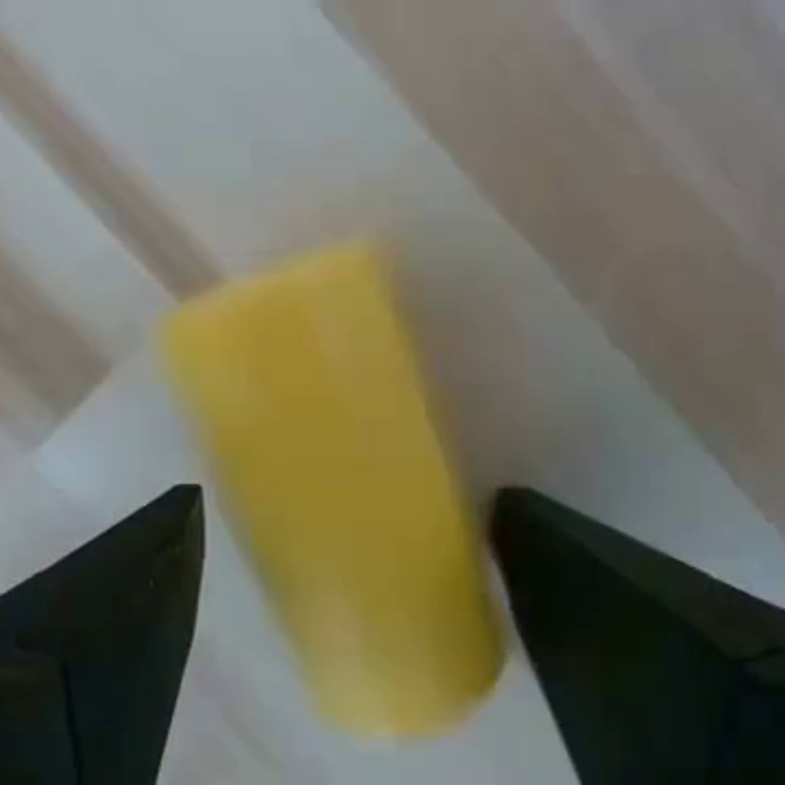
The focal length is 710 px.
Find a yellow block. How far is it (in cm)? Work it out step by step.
Location: (293, 363)
Edges: (262, 276), (421, 731)
Span in the image = sqrt((421 - 262)^2 + (731 - 276)^2) = 482 px
True span ≈ 6.7 cm
Depth = focal length * true span / span in the image = 710 * 6.7 / 482 = 9.9 cm
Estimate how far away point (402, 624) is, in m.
0.098
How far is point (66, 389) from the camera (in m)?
0.120
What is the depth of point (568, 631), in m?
0.086
